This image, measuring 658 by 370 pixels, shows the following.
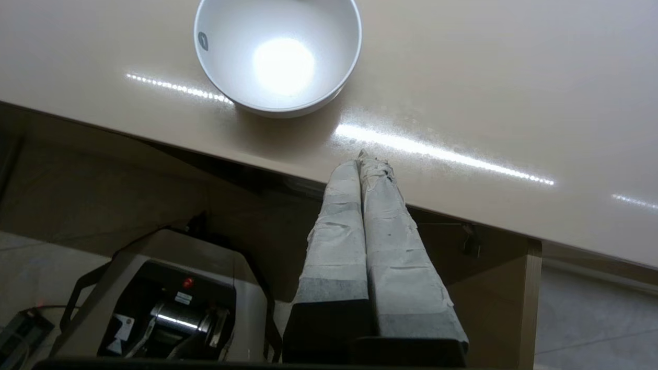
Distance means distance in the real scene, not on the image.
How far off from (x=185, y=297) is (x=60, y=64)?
2.520 feet

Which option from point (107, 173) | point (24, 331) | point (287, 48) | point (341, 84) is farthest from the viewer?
point (107, 173)

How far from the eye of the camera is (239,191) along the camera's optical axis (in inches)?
48.66

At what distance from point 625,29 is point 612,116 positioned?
89mm

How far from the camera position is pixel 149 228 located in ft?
4.049

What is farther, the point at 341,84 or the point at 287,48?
the point at 287,48

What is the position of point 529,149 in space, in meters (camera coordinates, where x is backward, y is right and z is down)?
(-0.298, 0.178, -0.032)

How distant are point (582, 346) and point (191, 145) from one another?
1.584 meters

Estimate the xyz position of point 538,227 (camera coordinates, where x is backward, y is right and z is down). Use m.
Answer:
(-0.288, 0.180, 0.037)

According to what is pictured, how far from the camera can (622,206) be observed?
0.294 metres

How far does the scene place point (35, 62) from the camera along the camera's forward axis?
0.944 feet

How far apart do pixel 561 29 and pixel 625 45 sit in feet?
0.204

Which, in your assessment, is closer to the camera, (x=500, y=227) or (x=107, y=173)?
(x=500, y=227)

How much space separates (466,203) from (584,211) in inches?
4.18

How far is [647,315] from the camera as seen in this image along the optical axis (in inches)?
49.61

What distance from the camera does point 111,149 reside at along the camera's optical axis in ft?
4.113

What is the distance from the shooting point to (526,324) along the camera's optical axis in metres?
0.324

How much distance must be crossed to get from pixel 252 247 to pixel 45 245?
731mm

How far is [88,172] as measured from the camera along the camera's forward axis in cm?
124.3

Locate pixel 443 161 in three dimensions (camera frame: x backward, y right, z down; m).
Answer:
(-0.293, 0.100, -0.020)

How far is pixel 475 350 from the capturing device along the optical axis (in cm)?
39.5

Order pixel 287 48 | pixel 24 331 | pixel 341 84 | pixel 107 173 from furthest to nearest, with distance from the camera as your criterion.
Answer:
1. pixel 107 173
2. pixel 24 331
3. pixel 287 48
4. pixel 341 84

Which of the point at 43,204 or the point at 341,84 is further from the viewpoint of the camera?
the point at 43,204
